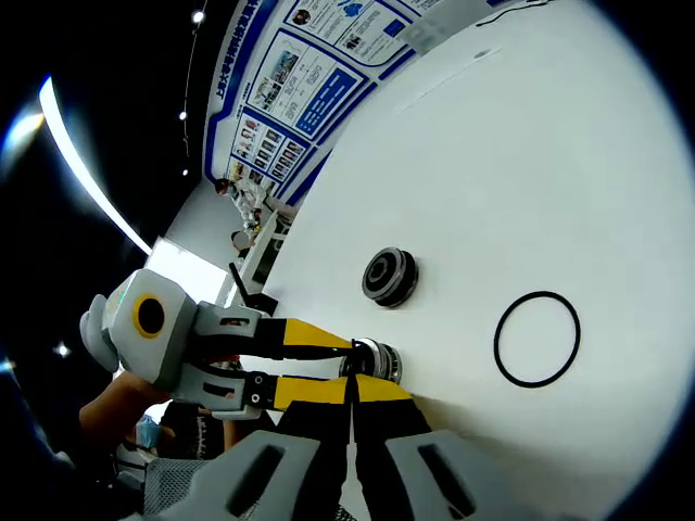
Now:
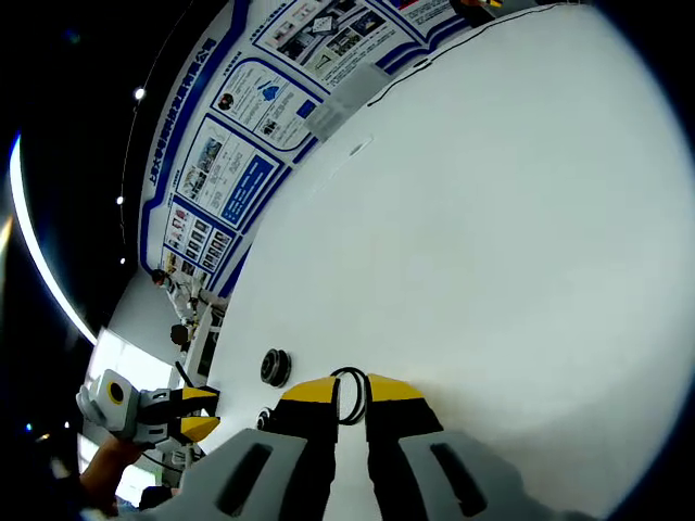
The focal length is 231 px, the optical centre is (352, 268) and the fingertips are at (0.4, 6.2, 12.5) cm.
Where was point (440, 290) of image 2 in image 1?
out of view
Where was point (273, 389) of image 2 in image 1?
[381, 309]
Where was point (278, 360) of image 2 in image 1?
[403, 266]
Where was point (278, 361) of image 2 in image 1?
[403, 269]
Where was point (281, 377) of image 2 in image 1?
[402, 292]
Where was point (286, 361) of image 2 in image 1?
[412, 271]
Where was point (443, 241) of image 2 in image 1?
out of view
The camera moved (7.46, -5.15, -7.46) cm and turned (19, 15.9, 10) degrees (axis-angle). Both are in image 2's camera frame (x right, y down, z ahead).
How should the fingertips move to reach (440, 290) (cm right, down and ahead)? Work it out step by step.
Match in image 1: out of view, so can't triangulate
Estimated depth ≈ 13.7 cm
Right of the camera ≈ 5.5 cm
Down from the camera ≈ 1.4 cm
Offset = (right, down, depth) - fingertips = (5.5, 1.4, 13.7) - (0.4, 6.2, 12.5) = (5.1, -4.8, 1.2) cm
Would the fingertips close on that exact spot? no
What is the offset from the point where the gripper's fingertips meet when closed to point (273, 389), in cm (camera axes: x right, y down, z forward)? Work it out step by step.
Match in image 1: (381, 309)
Lens distortion: too large to triangulate
Estimated depth ≈ 23.3 cm
Right of the camera ≈ -9.3 cm
Down from the camera ≈ 14.2 cm
Offset = (right, down, depth) - fingertips = (-9.3, 14.2, 23.3) - (0.4, 6.2, 12.5) = (-9.7, 8.0, 10.8) cm
Would the fingertips close on that exact spot? no
